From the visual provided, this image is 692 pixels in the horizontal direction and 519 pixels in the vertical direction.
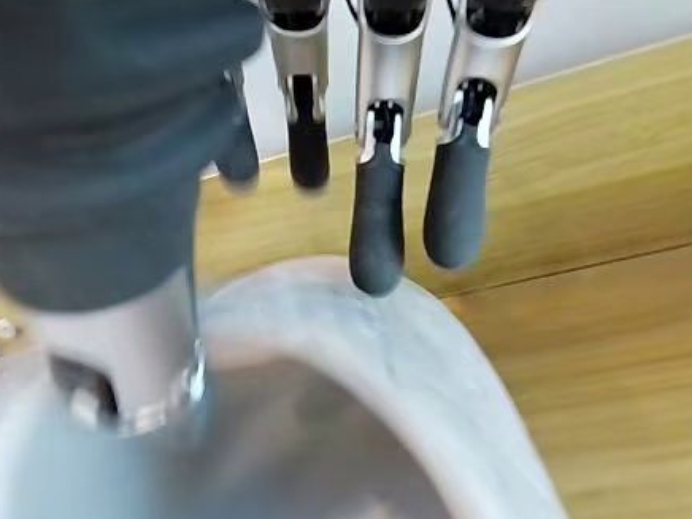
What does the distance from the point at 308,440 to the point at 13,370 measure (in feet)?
0.285

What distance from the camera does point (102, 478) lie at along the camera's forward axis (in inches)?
5.28

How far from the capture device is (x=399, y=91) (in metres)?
0.128

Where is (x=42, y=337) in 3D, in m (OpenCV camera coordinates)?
(-0.050, 0.013, 0.077)

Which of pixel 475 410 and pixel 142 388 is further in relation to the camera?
pixel 475 410

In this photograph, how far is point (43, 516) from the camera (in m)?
0.123

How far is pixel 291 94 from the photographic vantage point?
13.9cm

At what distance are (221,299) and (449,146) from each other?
84 mm

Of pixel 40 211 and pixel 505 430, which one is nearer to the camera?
pixel 40 211

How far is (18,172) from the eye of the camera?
2.25 inches

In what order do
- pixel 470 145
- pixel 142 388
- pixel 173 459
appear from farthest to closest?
1. pixel 173 459
2. pixel 470 145
3. pixel 142 388

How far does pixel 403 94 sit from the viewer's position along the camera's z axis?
127 millimetres

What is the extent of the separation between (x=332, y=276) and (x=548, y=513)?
8.5 cm

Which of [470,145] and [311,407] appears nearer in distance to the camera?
[470,145]

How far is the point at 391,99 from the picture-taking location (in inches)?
5.10

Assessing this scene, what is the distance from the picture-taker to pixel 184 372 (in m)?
0.102

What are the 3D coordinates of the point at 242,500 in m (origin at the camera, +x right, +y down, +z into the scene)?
(-0.031, 0.072, 0.151)

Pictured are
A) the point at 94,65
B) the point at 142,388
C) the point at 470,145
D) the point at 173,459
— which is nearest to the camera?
the point at 94,65

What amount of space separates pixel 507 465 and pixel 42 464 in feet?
0.390

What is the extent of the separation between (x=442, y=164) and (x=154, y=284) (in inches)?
3.43

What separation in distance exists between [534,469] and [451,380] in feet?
0.101

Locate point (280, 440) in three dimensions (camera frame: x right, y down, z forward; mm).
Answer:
(-20, 55, 155)

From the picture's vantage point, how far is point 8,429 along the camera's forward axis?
0.401 ft
